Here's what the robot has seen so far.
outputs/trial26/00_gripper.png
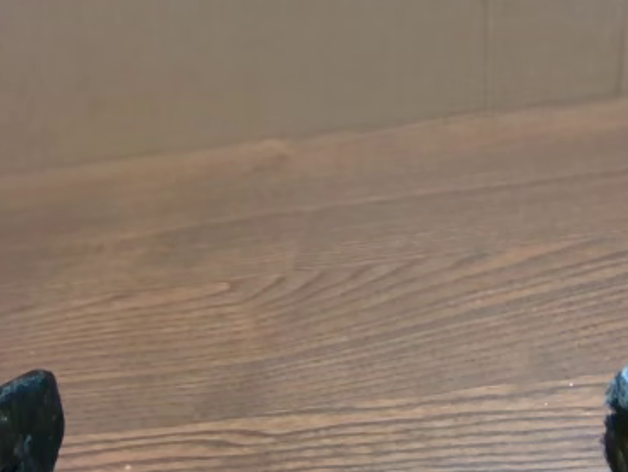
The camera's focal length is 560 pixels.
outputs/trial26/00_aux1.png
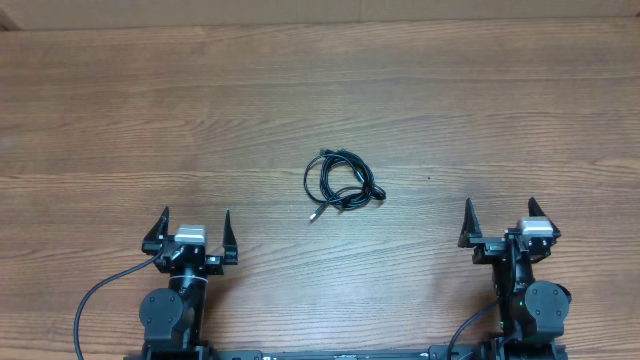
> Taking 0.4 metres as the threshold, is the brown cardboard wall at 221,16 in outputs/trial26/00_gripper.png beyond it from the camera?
yep
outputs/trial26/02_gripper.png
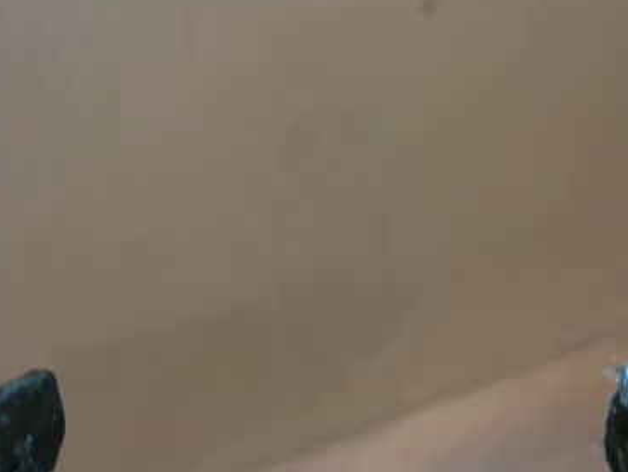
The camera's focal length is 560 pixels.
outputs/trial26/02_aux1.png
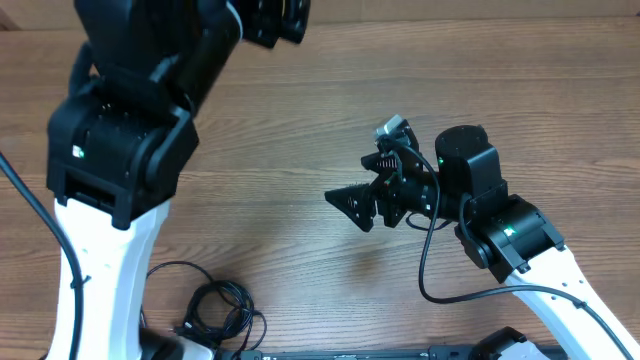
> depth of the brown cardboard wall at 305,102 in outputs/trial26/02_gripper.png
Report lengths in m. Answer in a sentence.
The brown cardboard wall at 305,102 in outputs/trial26/02_gripper.png lies at roughly 0.482 metres from the camera.
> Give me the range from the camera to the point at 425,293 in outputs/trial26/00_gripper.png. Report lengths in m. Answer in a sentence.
The image puts the point at 425,293 in outputs/trial26/00_gripper.png at a depth of 0.372 metres.
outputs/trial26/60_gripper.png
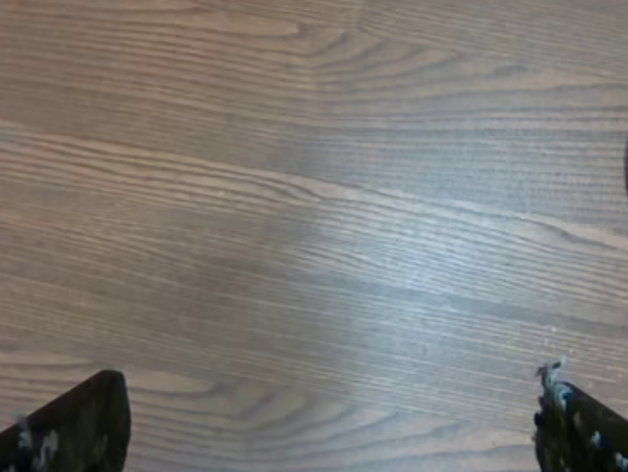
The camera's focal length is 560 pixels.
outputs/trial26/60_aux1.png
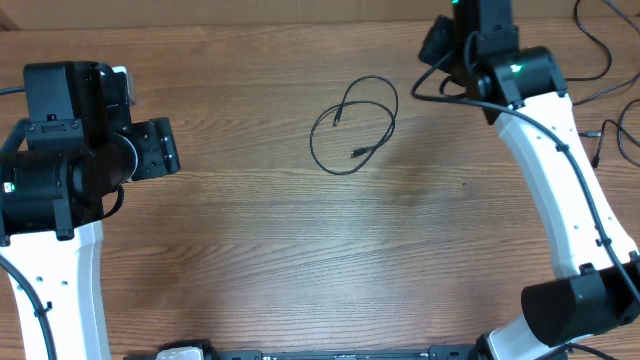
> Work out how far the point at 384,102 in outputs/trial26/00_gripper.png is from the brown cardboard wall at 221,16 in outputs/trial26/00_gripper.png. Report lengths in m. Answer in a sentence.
The vector from the point at 384,102 in outputs/trial26/00_gripper.png to the brown cardboard wall at 221,16 in outputs/trial26/00_gripper.png has a length of 0.193 metres.
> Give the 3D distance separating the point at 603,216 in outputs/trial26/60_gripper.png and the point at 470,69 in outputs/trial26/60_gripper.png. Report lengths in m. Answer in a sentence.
The point at 603,216 in outputs/trial26/60_gripper.png and the point at 470,69 in outputs/trial26/60_gripper.png are 0.156 metres apart.
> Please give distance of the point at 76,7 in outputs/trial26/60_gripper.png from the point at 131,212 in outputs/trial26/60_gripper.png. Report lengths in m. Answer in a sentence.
From the point at 76,7 in outputs/trial26/60_gripper.png to the point at 131,212 in outputs/trial26/60_gripper.png it is 0.176 metres.
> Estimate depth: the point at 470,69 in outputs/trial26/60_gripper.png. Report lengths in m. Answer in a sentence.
Along the camera's viewing axis, the point at 470,69 in outputs/trial26/60_gripper.png is 0.439 metres out.
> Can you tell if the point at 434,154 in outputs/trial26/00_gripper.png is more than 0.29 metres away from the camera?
yep
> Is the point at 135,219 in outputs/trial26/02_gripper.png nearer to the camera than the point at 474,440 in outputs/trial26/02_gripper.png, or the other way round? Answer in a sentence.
Of the point at 474,440 in outputs/trial26/02_gripper.png and the point at 135,219 in outputs/trial26/02_gripper.png, the lower depth value goes to the point at 135,219 in outputs/trial26/02_gripper.png.
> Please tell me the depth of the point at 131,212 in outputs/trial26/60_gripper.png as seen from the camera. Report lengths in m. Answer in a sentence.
The camera is separated from the point at 131,212 in outputs/trial26/60_gripper.png by 0.436 metres.
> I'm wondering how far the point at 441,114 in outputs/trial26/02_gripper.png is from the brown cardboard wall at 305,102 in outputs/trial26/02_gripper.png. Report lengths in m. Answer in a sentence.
In the real scene, the brown cardboard wall at 305,102 in outputs/trial26/02_gripper.png and the point at 441,114 in outputs/trial26/02_gripper.png are separated by 0.138 metres, point to point.
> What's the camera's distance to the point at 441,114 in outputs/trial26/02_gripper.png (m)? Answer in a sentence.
Measured from the camera, the point at 441,114 in outputs/trial26/02_gripper.png is 0.528 metres away.
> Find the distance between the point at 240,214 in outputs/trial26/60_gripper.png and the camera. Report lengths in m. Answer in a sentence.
The z-distance from the camera to the point at 240,214 in outputs/trial26/60_gripper.png is 0.434 metres.
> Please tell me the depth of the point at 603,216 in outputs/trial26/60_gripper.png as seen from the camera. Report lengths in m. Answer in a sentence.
Looking through the camera, the point at 603,216 in outputs/trial26/60_gripper.png is about 0.426 metres away.
